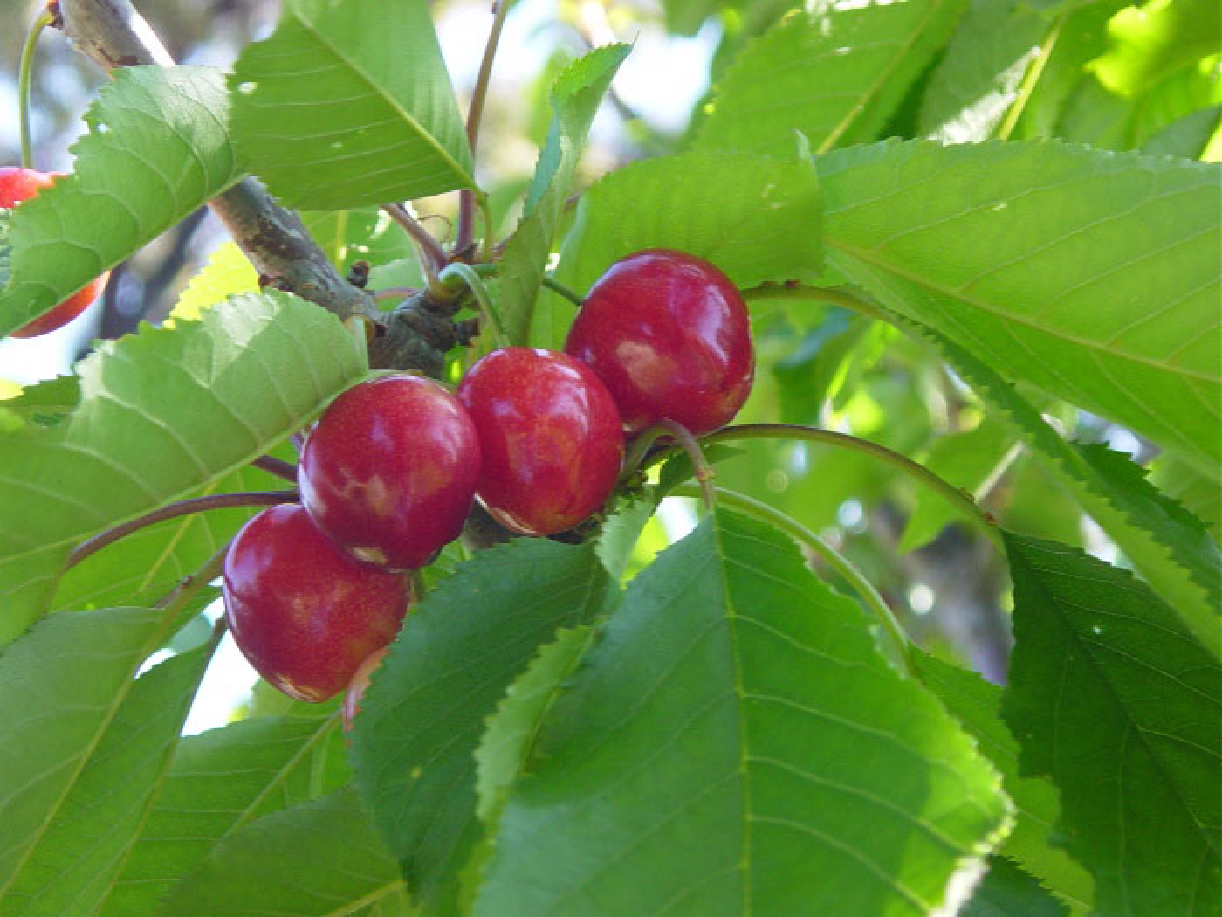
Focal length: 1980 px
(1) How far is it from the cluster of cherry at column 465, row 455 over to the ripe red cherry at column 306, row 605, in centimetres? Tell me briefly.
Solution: 3.0 cm
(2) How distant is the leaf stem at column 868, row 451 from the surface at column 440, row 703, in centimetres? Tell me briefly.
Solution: Estimated: 6.9 cm.
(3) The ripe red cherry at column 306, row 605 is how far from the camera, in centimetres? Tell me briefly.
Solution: 24.1 cm from the camera.
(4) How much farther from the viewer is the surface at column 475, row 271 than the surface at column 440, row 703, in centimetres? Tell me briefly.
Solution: Estimated 4.3 cm.
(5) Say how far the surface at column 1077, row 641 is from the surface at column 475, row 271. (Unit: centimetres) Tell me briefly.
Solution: It's about 9.0 cm.
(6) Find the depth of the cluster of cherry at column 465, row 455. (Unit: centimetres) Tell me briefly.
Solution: About 22.7 cm from the camera.
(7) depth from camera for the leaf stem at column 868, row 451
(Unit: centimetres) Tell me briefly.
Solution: 25.3 cm, roughly.
